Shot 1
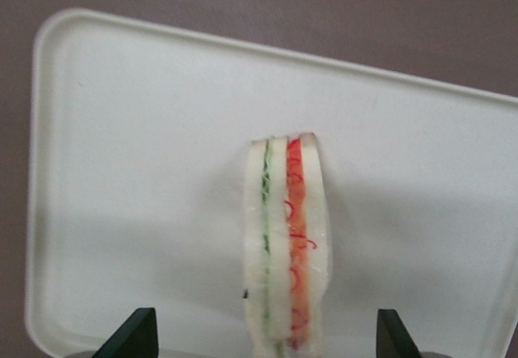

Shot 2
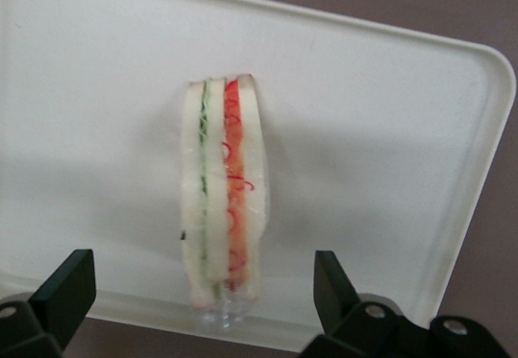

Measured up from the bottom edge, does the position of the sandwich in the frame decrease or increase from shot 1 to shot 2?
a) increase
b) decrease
a)
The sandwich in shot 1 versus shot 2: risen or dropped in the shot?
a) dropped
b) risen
a)
